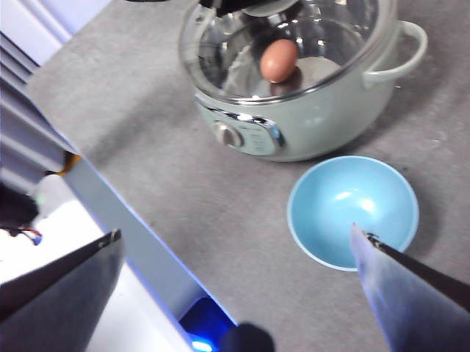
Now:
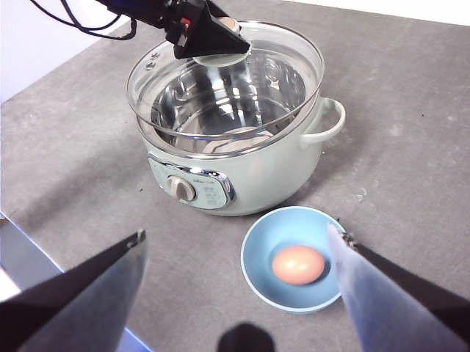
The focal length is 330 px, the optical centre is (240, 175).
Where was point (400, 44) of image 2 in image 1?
out of view
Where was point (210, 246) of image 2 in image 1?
[260, 191]
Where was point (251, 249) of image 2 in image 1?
[299, 200]
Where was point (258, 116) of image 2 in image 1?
[322, 43]
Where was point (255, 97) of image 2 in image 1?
[317, 20]
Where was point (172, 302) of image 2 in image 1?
[221, 243]
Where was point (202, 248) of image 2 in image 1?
[252, 193]
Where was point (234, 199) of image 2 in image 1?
[284, 146]
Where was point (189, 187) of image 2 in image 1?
[236, 133]
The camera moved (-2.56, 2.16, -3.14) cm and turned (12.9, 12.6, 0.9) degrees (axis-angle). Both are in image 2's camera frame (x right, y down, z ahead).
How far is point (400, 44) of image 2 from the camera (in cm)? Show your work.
Same point in image 1: out of view, so can't triangulate
Depth by eye ≈ 64.3 cm
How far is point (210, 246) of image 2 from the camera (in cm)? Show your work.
Same point in image 1: (260, 191)
Lens distortion: small
Corrected for the turn = (260, 191) rotated by (-12.9, -12.6, -0.9) degrees = (187, 269)
Shift in x = 187 - 210 = -23 px
Pixels from centre = 187 - 240 = -53 px
Depth = (focal length * move right - pixels from centre * move ahead) / shift = (330 * (-2.56) - (-53) * (-3.14)) / (-23) = (-844.8 - 166.42) / (-23) = -1011.22 / (-23) = 44.0 cm
